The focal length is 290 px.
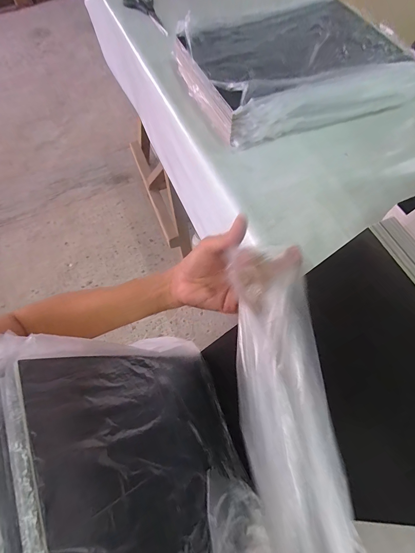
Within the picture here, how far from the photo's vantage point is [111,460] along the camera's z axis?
24.0 centimetres

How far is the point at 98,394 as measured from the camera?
10.45 inches

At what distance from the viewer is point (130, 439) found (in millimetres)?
272

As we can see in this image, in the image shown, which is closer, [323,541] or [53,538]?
[53,538]

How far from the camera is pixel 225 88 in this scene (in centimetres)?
46.8

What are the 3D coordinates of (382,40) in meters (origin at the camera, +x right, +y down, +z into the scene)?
(0.315, -0.431, 0.555)

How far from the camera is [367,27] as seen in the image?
22.27 inches

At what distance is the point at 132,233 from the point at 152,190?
9.60 inches

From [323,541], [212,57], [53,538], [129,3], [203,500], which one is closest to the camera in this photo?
[53,538]

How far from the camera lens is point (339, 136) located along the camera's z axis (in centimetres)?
54.1

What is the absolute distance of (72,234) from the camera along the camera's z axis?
4.246ft

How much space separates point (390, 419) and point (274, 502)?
0.816 feet

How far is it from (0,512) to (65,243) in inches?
48.97

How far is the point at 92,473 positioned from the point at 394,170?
589 mm

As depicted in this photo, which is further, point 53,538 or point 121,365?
point 121,365

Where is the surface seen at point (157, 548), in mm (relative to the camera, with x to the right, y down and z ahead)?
(-42, 220, 236)

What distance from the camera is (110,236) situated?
1.347 m

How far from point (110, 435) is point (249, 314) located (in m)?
0.165

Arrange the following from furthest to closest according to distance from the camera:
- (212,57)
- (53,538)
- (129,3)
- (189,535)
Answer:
(129,3) > (212,57) > (189,535) > (53,538)

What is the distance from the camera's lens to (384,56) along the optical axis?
538 millimetres

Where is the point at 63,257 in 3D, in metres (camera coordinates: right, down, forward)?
(-0.646, -0.088, 1.232)

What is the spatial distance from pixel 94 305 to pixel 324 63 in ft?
1.833
